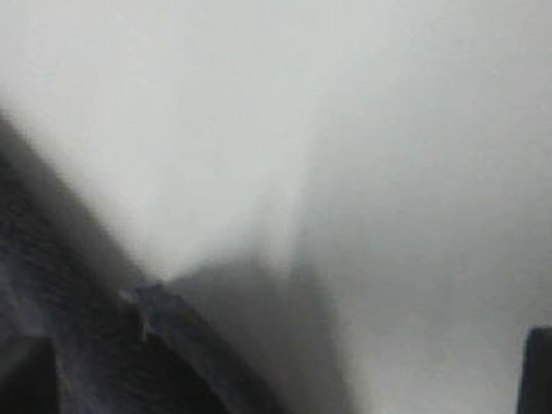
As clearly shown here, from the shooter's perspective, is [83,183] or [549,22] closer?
[549,22]

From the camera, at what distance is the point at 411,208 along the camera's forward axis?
134 mm

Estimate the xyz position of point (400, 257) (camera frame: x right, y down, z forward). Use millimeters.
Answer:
(19, 8, 136)

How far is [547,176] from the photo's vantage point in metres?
0.121

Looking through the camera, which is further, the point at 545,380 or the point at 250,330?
the point at 250,330

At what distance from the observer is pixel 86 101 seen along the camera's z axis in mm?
168

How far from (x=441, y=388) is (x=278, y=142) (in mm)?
46

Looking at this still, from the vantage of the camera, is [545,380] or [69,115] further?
[69,115]

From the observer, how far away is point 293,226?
0.480 feet

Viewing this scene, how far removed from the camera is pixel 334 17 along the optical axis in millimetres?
136

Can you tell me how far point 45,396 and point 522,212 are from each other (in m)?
0.068

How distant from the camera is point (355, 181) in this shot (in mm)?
138

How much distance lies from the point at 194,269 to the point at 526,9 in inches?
2.88

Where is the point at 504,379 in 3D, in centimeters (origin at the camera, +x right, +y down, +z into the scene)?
(3.3, 2.5, 13.0)

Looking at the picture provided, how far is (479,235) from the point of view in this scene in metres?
0.128

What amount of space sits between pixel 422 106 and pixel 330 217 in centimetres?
2.4

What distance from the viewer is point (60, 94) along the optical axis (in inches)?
6.77

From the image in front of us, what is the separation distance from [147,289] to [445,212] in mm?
59

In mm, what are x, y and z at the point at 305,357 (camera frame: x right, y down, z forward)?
(5, 25, 149)

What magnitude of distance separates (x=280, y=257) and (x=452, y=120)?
1.51 inches

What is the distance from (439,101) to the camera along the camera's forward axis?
0.421 ft
